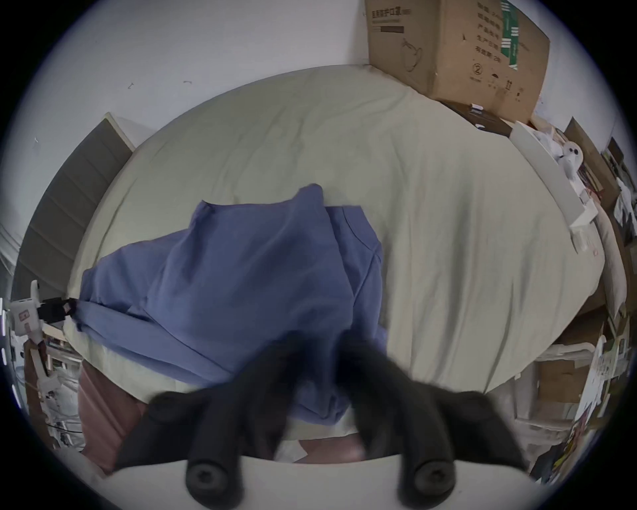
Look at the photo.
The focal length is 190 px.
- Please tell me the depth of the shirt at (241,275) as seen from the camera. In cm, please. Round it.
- Approximately 20 cm.
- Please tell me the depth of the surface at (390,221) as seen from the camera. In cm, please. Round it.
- Approximately 18 cm.
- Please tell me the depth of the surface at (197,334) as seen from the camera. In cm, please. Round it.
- Approximately 17 cm.
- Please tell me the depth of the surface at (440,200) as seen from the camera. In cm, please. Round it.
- Approximately 19 cm.
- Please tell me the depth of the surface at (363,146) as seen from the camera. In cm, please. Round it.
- Approximately 24 cm.
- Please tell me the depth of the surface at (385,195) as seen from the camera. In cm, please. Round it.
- Approximately 20 cm.
